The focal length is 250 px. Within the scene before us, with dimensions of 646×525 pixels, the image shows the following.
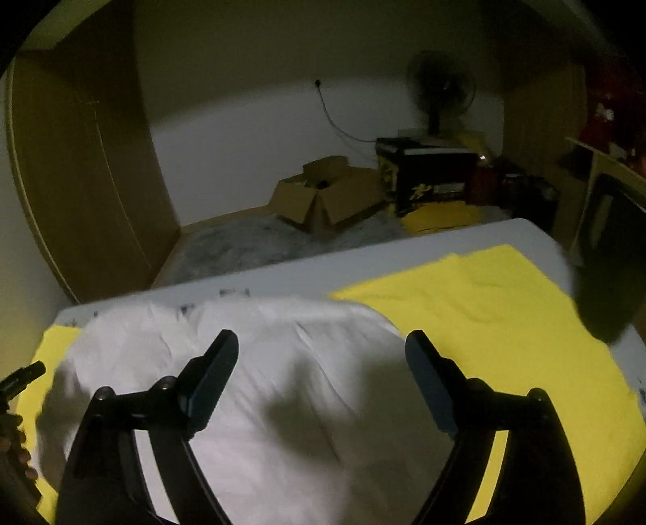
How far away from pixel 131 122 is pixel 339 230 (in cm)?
139.6

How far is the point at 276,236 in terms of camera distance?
130.0 centimetres

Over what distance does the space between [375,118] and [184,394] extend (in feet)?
5.492

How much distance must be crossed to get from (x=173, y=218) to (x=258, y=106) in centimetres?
94.0

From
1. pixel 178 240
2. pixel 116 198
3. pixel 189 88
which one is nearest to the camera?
pixel 116 198

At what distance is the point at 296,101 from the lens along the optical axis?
125.0 cm

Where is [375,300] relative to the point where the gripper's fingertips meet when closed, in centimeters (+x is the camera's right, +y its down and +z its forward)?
(7.2, 0.9, 20.5)

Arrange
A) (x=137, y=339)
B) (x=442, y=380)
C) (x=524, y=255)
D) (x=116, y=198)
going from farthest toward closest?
(x=116, y=198) > (x=524, y=255) > (x=137, y=339) > (x=442, y=380)

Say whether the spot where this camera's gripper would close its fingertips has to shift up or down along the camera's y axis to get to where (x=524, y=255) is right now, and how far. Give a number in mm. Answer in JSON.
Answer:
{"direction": "up", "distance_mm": 60}

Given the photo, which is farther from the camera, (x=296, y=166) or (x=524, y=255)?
(x=296, y=166)

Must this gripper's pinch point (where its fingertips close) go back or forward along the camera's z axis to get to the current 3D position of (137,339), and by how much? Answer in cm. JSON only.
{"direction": "forward", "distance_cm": 11.8}

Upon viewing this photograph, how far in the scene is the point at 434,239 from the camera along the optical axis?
1.471 ft

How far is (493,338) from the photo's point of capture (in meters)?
0.247

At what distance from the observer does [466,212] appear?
4.068ft

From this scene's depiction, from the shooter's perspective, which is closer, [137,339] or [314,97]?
[137,339]

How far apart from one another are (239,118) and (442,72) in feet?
4.013

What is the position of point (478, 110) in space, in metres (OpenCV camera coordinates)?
(1.232, -1.236, 1.372)

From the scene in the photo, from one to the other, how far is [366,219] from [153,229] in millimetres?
1235

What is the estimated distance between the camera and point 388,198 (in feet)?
4.367

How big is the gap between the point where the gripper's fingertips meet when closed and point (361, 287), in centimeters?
24.0

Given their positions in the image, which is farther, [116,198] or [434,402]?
[116,198]

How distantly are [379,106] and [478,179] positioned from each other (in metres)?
0.773

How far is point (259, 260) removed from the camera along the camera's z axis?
1153 millimetres

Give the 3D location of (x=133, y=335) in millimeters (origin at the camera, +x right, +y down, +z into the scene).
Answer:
(-247, 89, 249)

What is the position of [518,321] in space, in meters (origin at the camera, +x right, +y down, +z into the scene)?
(0.266, 0.074, 0.254)

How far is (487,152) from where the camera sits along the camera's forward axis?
120.3cm

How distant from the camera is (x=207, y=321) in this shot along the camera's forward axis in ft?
0.889
